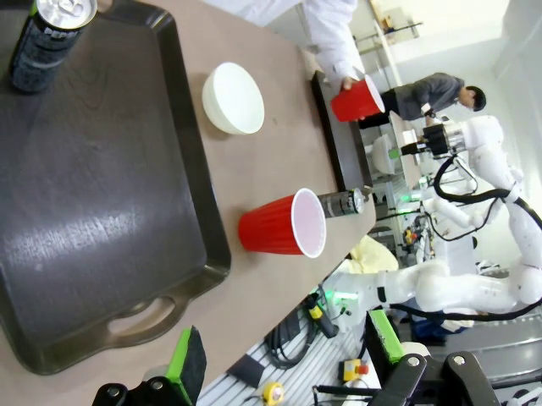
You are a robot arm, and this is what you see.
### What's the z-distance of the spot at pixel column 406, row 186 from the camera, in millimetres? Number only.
2545

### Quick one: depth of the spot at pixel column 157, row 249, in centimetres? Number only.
32.9

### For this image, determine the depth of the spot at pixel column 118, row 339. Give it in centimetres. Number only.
24.6

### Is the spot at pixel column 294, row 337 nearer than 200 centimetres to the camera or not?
yes

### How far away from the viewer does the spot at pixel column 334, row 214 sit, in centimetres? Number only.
61.0

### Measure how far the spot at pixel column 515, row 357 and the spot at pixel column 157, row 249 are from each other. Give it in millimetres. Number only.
4075

